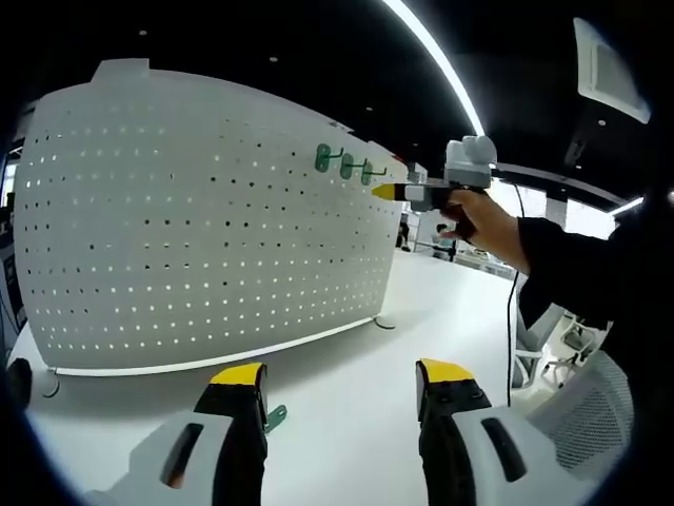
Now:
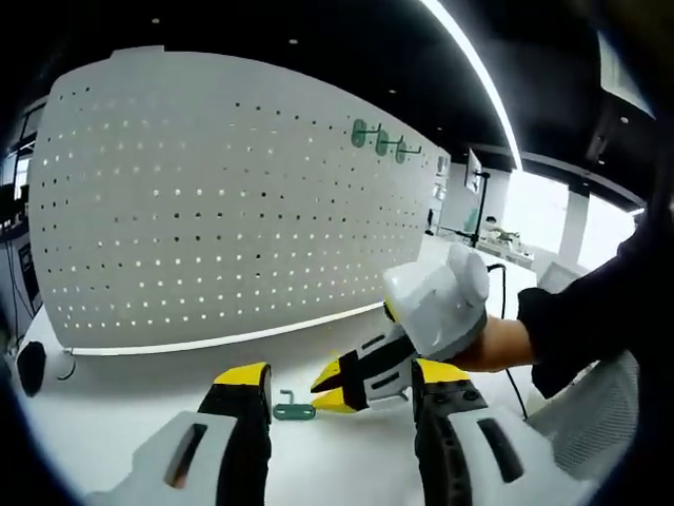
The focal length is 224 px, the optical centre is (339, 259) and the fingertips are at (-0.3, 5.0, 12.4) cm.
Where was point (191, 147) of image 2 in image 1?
[167, 176]
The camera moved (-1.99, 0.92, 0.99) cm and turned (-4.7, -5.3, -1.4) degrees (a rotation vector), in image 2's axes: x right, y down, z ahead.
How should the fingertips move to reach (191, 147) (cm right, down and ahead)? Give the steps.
Match in image 1: (167, 176)
Lens distortion: too large to triangulate
Depth by eye ≈ 17.4 cm
Right of the camera ≈ -15.5 cm
Down from the camera ≈ -11.8 cm
Offset = (right, down, depth) − fingertips = (-15.5, -11.8, 17.4) − (-0.3, 5.0, 12.4) = (-15.2, -16.8, 5.0) cm
Would the fingertips close on that exact spot? no
